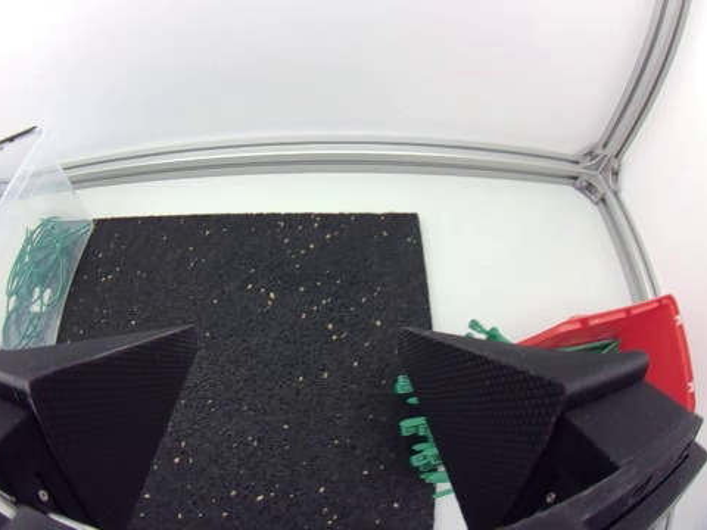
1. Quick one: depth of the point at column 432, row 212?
about 0.436 m
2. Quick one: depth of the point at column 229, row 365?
about 0.313 m
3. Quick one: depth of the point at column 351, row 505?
about 0.254 m
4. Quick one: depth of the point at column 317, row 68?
about 0.364 m
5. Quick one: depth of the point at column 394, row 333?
about 0.340 m
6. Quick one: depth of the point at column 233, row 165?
about 0.446 m
